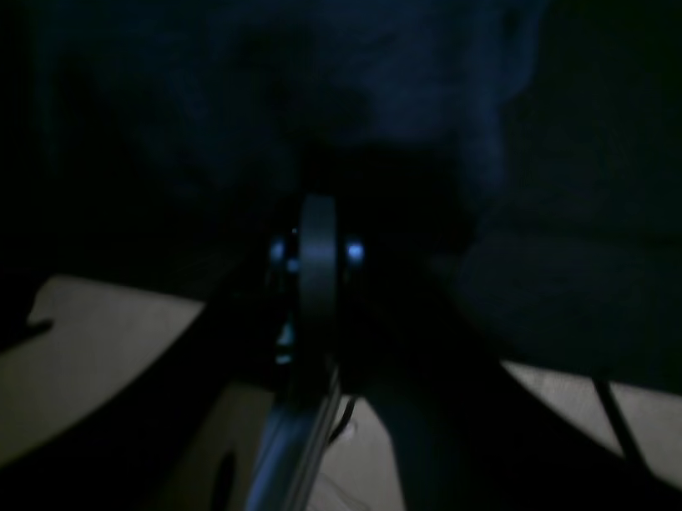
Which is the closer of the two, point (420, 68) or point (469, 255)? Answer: Point (420, 68), by the look of it.
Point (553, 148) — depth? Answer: Roughly 5.3 inches from the viewpoint.
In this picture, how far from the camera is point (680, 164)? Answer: The camera is 5.1 inches from point (680, 164).
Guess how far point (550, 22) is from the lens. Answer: Depth: 4.8 inches.
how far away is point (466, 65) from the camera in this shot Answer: It's 5.0 inches away.
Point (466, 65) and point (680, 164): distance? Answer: Close to 2.6 inches.
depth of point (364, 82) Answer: The depth is 5.3 inches.
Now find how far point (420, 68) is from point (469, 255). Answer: 2.4 inches or so.
